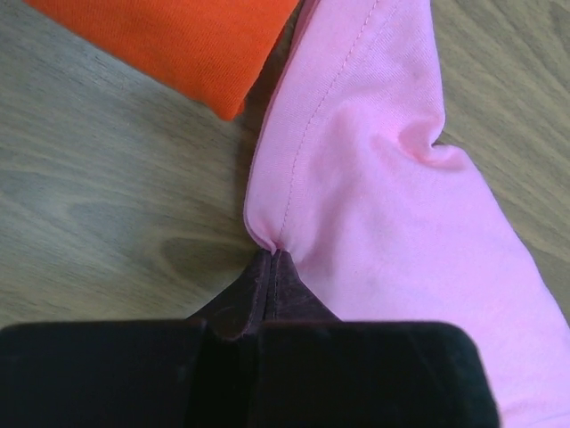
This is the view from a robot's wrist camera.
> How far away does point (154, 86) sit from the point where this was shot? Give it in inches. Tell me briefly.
In camera coordinates, point (154, 86) has a depth of 4.8 inches.
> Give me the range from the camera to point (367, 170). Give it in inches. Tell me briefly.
The camera is separated from point (367, 170) by 5.6 inches.
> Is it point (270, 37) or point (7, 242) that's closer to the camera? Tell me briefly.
Of point (270, 37) and point (7, 242), nearest the camera position is point (270, 37).
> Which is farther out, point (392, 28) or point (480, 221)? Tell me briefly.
Of point (392, 28) and point (480, 221), the camera is farther from point (480, 221).
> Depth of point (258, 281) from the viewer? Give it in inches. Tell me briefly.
Point (258, 281) sits 4.1 inches from the camera.
